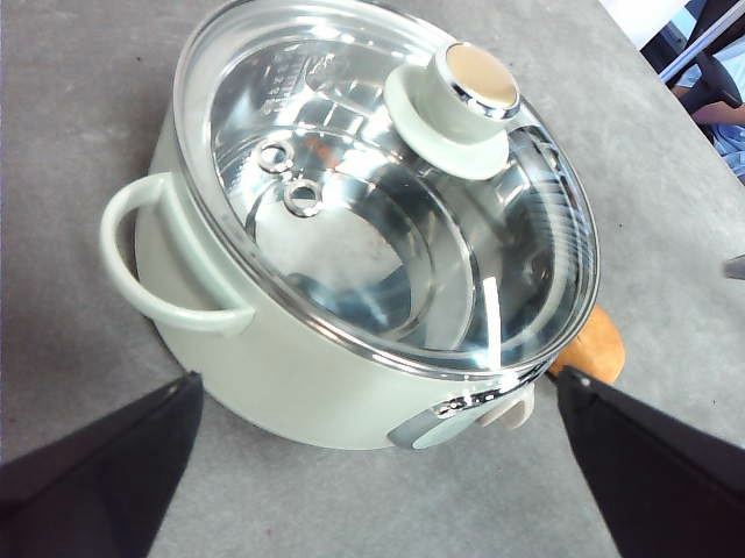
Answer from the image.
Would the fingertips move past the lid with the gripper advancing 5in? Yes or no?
no

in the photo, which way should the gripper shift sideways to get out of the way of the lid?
left

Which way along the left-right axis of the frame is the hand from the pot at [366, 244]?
right

